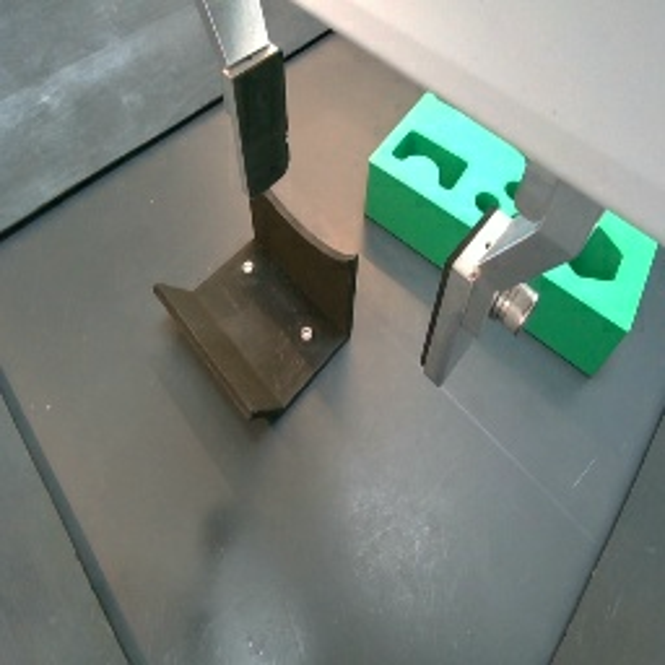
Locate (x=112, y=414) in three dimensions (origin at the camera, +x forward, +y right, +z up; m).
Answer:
(0.311, -0.164, -0.048)

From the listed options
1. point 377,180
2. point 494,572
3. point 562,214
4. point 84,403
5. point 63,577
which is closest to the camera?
point 562,214

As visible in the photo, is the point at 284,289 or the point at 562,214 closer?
the point at 562,214

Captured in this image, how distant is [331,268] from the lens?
12.04 inches

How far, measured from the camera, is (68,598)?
23.7cm

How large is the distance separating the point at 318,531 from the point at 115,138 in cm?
36.8

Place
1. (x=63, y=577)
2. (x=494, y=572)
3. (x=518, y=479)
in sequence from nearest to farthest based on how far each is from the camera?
1. (x=63, y=577)
2. (x=494, y=572)
3. (x=518, y=479)

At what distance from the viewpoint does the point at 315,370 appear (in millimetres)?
322

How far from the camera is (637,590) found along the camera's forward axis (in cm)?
23.7

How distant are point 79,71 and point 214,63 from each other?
0.469 ft

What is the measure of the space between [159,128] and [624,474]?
498 millimetres

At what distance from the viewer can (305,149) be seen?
1.484 ft

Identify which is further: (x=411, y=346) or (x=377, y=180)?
(x=377, y=180)

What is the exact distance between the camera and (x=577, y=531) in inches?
10.92

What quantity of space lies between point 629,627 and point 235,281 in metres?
0.325

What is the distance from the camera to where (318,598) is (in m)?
0.258

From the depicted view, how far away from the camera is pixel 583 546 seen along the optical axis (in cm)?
27.3

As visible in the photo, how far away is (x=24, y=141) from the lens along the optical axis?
38.9 cm

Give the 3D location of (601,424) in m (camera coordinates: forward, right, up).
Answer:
(0.312, 0.215, -0.054)

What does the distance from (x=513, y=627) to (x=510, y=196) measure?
26.4 cm

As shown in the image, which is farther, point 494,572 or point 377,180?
point 377,180

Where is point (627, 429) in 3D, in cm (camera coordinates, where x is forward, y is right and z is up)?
(31.1, 23.4, -5.7)

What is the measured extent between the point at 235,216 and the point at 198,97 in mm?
147
